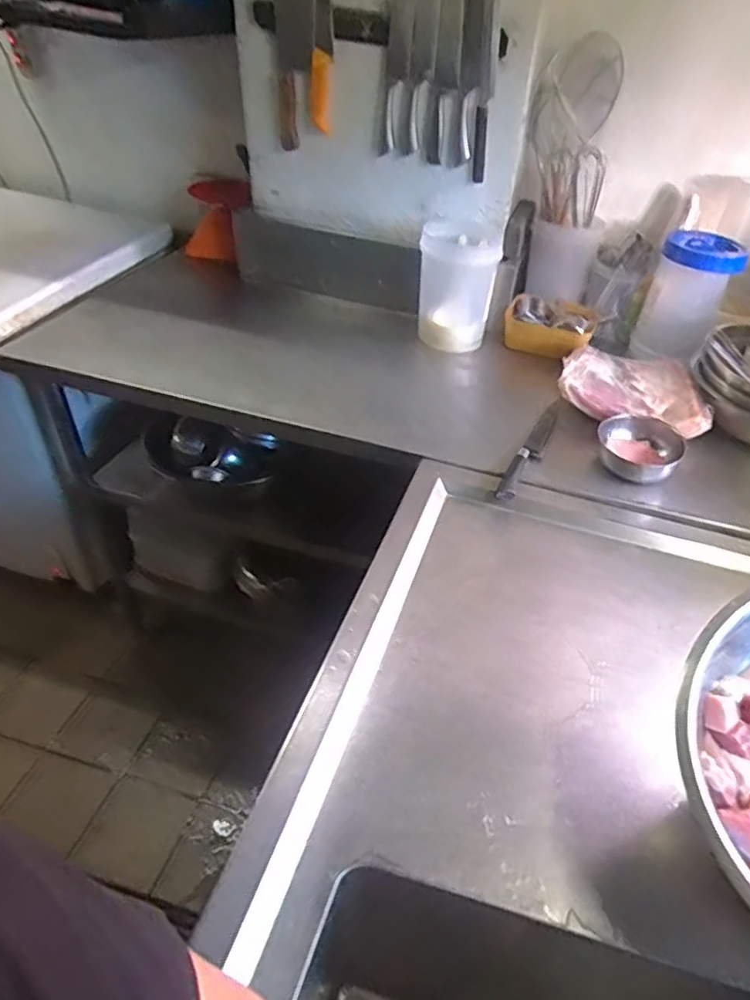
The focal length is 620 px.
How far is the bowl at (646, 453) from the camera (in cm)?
108.1
